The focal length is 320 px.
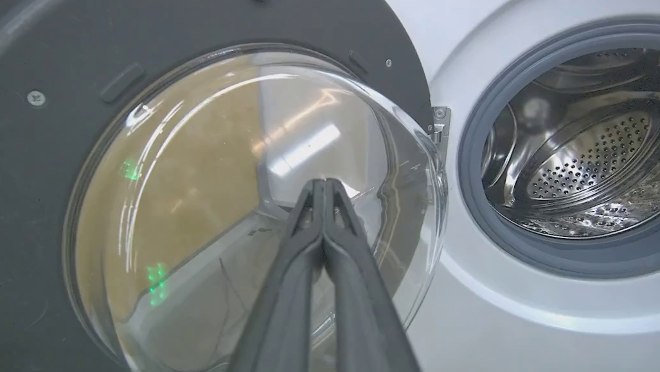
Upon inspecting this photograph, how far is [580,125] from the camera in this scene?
662 millimetres

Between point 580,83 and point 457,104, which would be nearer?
point 457,104

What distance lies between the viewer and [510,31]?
0.365 metres

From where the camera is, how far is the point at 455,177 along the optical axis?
455 mm

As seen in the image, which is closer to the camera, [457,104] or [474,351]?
[457,104]

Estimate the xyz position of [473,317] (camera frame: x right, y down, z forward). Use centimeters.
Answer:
(23.2, 21.4, 51.6)

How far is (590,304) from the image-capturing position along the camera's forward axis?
1.491 feet

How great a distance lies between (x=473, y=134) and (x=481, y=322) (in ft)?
1.015

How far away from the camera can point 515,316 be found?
487 mm

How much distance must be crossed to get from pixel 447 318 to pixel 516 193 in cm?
41.5

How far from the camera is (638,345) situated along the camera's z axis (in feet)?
1.436

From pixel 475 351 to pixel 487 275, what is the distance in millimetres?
150

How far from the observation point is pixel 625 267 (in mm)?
419

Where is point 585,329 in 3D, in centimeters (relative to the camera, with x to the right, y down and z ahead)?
(37.6, 21.3, 45.7)

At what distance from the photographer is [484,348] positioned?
53.3cm

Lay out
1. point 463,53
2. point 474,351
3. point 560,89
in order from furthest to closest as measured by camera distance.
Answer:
point 560,89 → point 474,351 → point 463,53

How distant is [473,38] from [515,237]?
0.946 feet

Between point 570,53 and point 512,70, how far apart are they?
0.205 feet

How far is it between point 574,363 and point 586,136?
1.477 ft

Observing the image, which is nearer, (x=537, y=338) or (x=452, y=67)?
(x=452, y=67)

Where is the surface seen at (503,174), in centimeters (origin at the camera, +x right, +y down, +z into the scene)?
(43.1, -2.8, 77.6)

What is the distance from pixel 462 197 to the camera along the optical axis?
466 millimetres

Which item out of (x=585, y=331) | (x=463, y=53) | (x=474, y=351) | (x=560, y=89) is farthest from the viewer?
(x=560, y=89)
